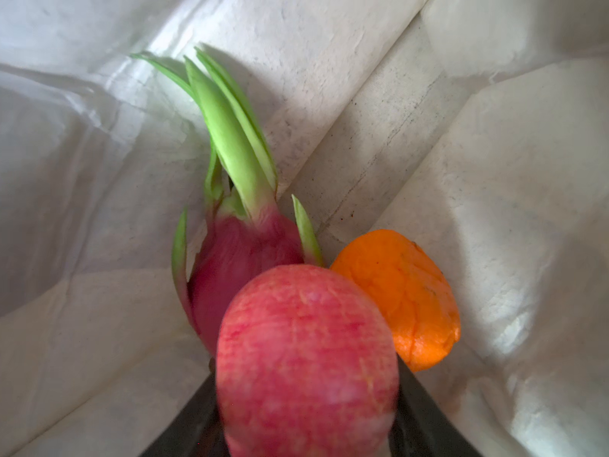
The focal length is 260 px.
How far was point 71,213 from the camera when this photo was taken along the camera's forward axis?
11.0 centimetres

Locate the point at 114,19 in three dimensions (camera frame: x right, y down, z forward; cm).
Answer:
(-5.7, -5.9, 7.6)

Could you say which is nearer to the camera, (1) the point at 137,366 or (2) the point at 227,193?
(2) the point at 227,193

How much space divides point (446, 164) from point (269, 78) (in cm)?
11.9

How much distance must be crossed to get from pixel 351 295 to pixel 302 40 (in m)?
0.108

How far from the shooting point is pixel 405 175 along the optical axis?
182 millimetres

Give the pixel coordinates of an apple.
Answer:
(306, 356)

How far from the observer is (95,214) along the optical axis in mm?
122

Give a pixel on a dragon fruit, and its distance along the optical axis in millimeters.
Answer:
(241, 257), 133 millimeters

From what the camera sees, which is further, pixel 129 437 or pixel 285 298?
pixel 129 437

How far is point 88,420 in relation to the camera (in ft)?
0.498

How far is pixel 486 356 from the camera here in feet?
0.451

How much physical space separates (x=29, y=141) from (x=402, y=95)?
19.4cm

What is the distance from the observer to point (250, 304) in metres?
0.075

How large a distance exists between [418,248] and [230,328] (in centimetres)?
11.4

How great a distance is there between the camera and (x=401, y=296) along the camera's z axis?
122mm

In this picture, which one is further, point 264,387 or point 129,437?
point 129,437

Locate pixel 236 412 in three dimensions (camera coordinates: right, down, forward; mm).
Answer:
(-17, 43, 66)

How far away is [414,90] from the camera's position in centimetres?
17.4
